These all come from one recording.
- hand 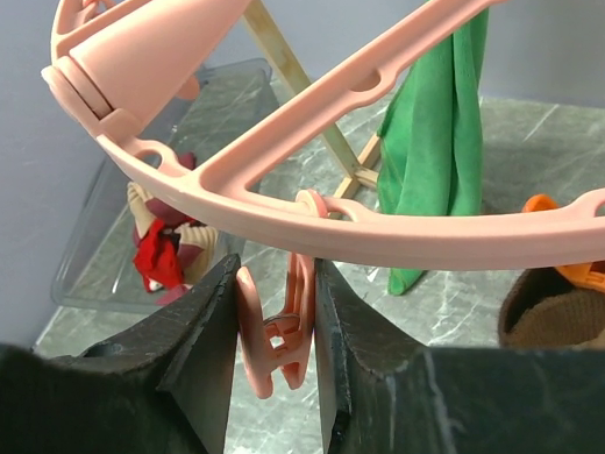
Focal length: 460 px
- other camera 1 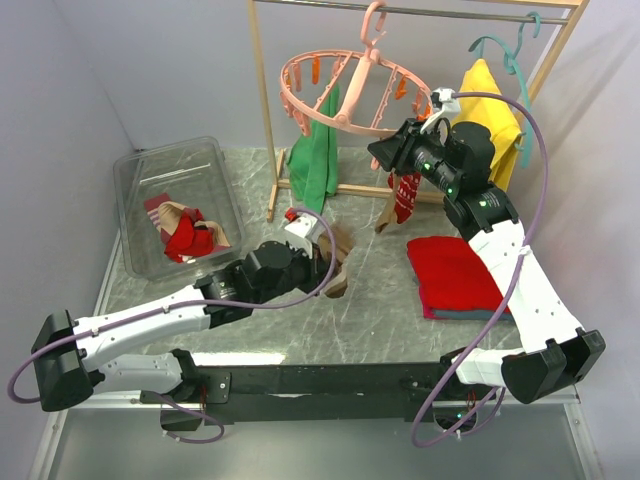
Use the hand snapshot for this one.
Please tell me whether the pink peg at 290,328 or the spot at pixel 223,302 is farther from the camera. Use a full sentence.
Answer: Measured from the camera, the farther of the pink peg at 290,328 and the spot at pixel 223,302 is the pink peg at 290,328.
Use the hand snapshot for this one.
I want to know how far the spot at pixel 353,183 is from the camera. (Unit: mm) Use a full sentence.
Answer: From the lens, the spot at pixel 353,183 is about 614 millimeters away.
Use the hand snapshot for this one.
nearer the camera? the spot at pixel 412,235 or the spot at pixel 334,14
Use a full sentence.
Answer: Measured from the camera, the closer of the spot at pixel 412,235 and the spot at pixel 334,14 is the spot at pixel 412,235.
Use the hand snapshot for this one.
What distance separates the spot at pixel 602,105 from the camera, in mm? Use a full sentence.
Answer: As far as I can tell, the spot at pixel 602,105 is 533 millimeters from the camera.
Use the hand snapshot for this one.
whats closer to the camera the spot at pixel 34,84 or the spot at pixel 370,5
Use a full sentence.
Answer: Comparing the spot at pixel 34,84 with the spot at pixel 370,5, the nearer to the camera is the spot at pixel 370,5.
